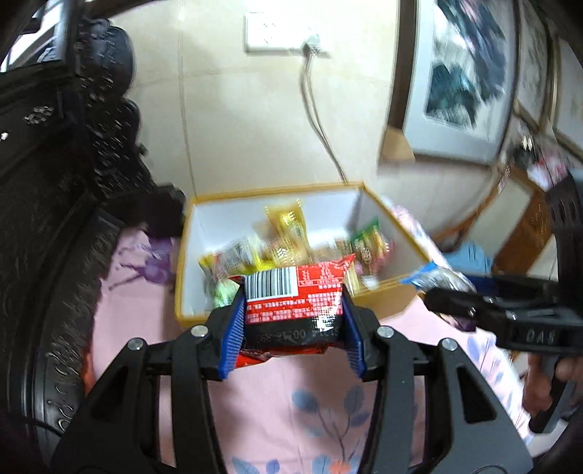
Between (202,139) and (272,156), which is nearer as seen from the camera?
(202,139)

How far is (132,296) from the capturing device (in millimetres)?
319

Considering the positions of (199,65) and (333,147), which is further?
(333,147)

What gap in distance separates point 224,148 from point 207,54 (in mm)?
210

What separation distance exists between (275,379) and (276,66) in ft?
1.745

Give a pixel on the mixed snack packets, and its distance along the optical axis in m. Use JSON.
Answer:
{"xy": [288, 237], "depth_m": 0.345}

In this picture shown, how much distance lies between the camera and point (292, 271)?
0.345 ft

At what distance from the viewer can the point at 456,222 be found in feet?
2.865

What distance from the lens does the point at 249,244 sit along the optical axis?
12.31 inches

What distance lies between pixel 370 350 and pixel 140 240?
507 millimetres

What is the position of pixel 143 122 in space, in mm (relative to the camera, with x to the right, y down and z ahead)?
(-306, -226, 346)

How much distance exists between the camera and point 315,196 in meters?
0.406

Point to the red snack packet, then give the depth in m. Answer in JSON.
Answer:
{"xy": [295, 303], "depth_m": 0.096}

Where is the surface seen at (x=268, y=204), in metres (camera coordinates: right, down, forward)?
(-0.040, -0.049, 0.393)

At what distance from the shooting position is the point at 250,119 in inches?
16.31

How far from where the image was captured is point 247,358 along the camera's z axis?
9.9 centimetres

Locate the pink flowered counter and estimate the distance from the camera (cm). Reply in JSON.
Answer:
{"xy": [292, 412], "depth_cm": 21.3}

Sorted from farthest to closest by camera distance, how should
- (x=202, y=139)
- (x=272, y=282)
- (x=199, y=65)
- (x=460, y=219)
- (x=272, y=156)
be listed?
(x=460, y=219) → (x=272, y=156) → (x=202, y=139) → (x=199, y=65) → (x=272, y=282)

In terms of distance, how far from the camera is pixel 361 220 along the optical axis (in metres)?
0.448

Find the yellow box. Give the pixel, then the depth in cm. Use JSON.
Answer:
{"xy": [386, 306], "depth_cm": 27.7}

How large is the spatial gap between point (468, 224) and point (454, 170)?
0.763ft
